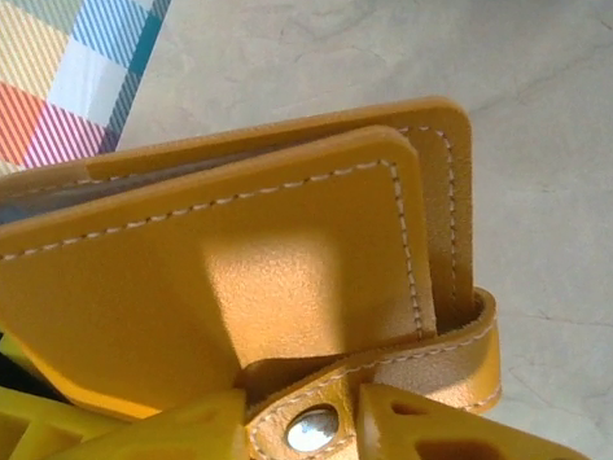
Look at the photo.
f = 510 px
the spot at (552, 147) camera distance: 13.1 in
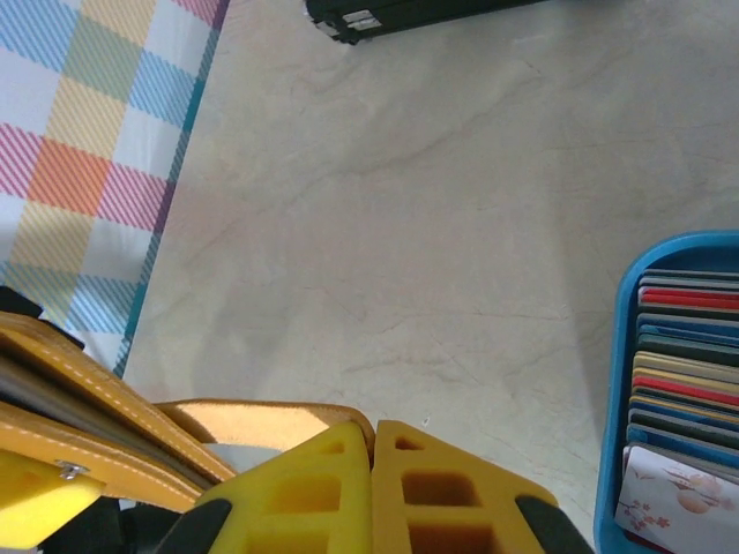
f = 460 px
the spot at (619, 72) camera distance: 11.9 in
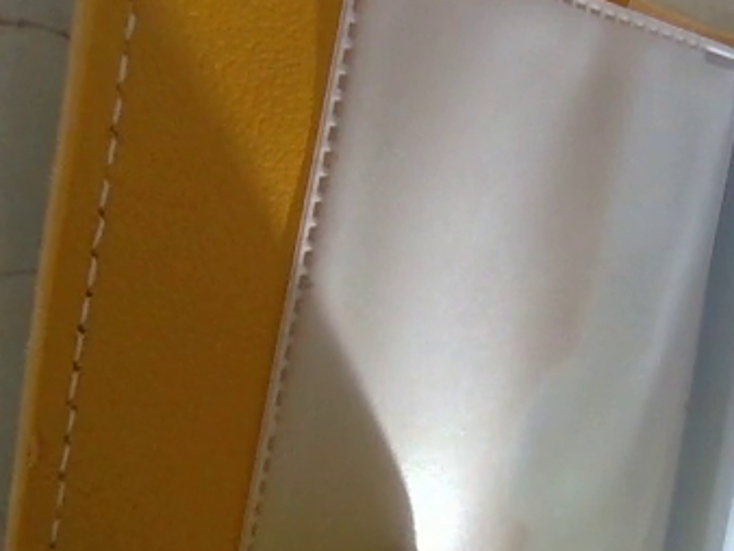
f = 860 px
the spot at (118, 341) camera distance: 2.8 in
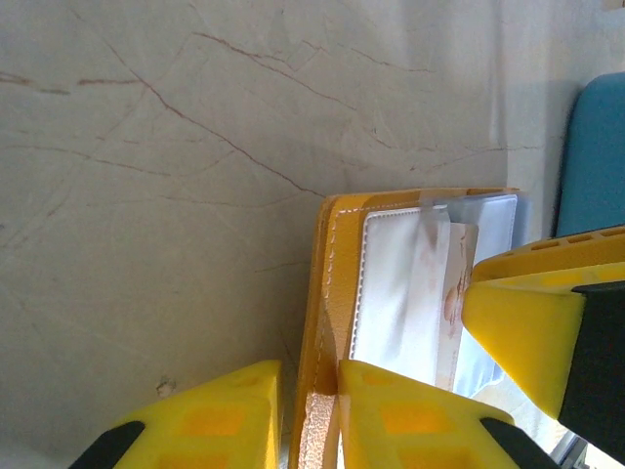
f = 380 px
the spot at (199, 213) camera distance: 3.1 in
